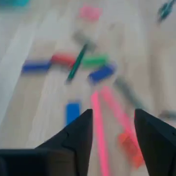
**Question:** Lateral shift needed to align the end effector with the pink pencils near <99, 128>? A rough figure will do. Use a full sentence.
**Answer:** The arm's lateral step to align the jaws with the pink pencils near <99, 128> is 1 cm left.

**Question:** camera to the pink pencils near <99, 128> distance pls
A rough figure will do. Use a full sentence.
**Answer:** Relative to the camera, the pink pencils near <99, 128> sits at a depth of 24 cm.

